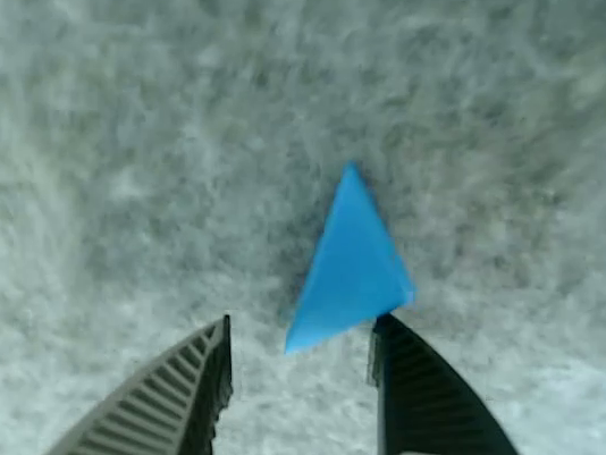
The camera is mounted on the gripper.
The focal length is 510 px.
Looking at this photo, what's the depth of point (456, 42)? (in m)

0.10

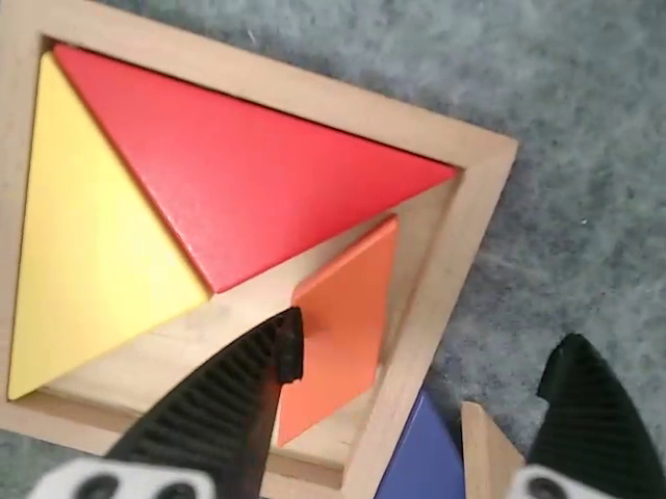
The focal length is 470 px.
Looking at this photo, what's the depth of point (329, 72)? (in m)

0.12

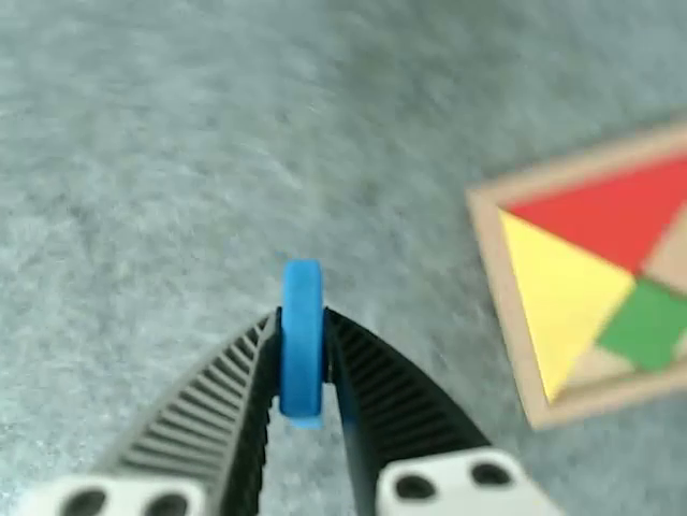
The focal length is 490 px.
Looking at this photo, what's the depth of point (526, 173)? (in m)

0.19

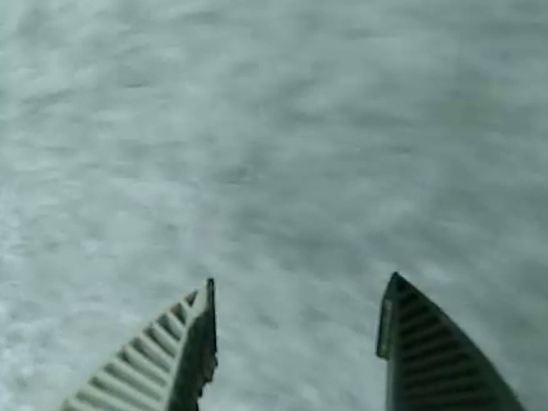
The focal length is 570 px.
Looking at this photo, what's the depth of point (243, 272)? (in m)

0.14

